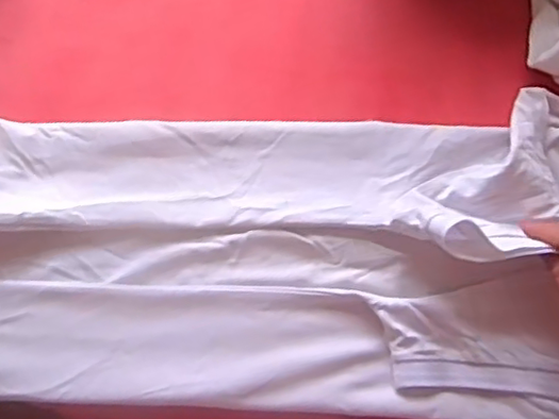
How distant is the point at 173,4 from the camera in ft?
2.099

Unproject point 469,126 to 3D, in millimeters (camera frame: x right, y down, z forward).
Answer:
(173, -79, 625)

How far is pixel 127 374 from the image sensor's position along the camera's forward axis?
0.516m

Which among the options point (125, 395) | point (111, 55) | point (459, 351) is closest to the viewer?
point (125, 395)

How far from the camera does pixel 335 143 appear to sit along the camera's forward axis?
1.957ft

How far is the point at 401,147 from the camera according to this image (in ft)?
1.974

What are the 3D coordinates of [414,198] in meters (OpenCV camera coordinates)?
(0.117, -0.011, 0.590)

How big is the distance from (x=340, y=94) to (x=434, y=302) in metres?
0.216

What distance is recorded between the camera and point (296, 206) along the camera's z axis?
22.44 inches

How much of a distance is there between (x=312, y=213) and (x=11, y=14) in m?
0.372

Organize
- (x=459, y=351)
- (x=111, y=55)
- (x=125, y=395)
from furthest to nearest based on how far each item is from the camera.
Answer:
(x=111, y=55), (x=459, y=351), (x=125, y=395)

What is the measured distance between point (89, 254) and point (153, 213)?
0.222 feet

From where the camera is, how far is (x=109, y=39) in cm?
62.8

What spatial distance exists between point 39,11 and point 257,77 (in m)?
0.239

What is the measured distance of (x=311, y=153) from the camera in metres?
0.594

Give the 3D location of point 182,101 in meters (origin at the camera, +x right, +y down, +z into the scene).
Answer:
(-0.097, -0.107, 0.619)

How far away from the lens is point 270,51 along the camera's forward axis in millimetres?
637

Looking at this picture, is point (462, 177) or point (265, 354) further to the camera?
point (462, 177)

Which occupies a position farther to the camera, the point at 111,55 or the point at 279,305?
the point at 111,55

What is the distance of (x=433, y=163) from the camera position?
60.8 centimetres

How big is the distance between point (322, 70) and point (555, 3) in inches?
9.25

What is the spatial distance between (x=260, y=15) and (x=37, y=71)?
0.766 feet
